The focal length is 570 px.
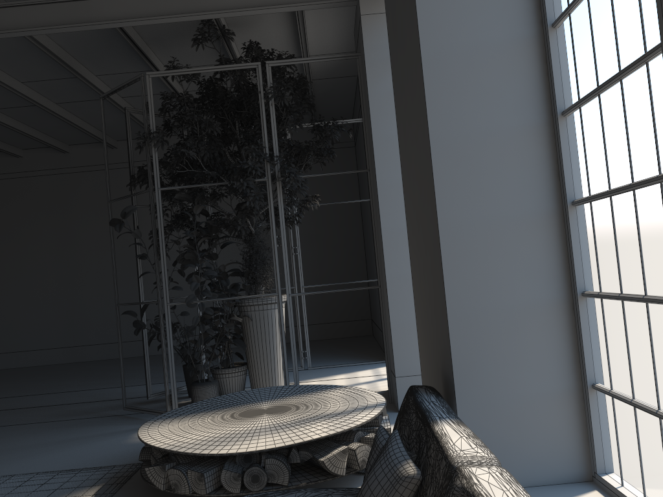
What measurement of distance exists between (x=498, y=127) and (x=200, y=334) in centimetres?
459

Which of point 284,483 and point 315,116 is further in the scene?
point 315,116

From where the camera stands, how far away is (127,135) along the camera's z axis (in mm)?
6589

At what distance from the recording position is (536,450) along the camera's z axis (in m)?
2.40

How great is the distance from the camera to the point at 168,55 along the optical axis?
7539mm

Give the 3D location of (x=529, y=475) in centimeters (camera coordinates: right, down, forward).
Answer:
(83, 95, 240)

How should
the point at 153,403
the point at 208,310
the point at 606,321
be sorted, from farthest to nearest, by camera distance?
the point at 153,403 → the point at 208,310 → the point at 606,321

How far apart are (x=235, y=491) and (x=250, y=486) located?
9 cm

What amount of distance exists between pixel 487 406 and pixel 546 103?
1.31 m

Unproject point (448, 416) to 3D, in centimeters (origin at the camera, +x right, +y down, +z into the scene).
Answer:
(43, 62, 210)

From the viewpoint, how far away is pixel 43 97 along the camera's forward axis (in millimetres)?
8576

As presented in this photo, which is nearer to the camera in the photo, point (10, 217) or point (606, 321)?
point (606, 321)

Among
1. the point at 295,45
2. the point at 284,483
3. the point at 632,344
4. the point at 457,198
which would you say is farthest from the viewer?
the point at 295,45

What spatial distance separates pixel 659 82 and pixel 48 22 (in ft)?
18.2

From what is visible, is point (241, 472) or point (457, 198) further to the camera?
point (241, 472)

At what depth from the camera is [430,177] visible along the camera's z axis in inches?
98.7

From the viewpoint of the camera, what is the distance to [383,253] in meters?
5.15

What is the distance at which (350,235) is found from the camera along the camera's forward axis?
37.4ft

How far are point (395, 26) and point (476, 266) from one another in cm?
150

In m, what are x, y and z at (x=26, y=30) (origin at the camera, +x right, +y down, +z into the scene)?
(-2.90, -2.08, 5.46)

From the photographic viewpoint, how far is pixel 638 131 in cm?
187

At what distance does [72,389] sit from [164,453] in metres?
5.30

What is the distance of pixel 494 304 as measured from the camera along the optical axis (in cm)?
243
